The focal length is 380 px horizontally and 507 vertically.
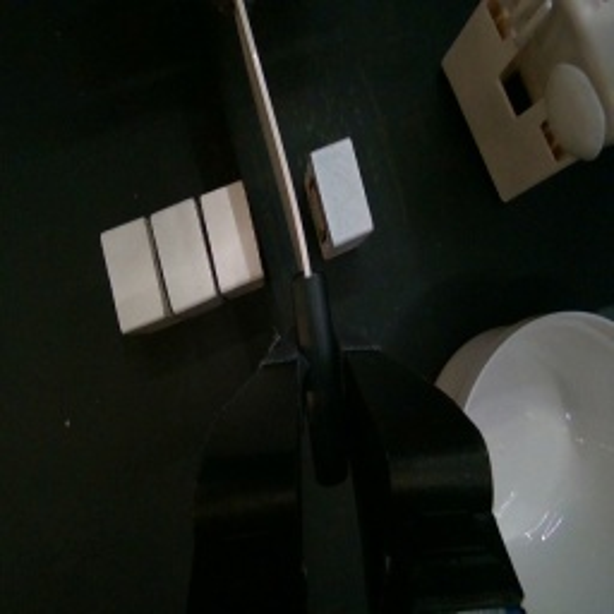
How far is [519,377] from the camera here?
0.231 meters

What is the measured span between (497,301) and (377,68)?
0.139 meters

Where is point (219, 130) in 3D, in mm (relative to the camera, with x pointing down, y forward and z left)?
(-81, 233, 56)

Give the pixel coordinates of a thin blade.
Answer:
(265,123)

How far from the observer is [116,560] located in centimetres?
20.8

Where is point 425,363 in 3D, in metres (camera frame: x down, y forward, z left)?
(0.027, 0.235, -0.073)

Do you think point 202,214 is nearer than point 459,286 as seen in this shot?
Yes

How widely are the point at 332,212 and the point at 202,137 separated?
94 mm

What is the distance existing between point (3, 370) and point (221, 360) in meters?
0.121

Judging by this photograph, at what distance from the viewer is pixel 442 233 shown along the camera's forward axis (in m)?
0.243

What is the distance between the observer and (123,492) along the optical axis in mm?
211

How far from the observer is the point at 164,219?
18.7cm

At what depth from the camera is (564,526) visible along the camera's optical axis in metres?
0.225

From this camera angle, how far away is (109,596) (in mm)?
206

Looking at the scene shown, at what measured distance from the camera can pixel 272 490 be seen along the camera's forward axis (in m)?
0.071

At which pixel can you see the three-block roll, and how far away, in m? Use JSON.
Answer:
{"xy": [178, 262], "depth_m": 0.186}

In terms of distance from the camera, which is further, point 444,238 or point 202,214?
point 444,238

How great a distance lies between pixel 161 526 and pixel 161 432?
0.039 m

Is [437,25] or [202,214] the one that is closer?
[202,214]
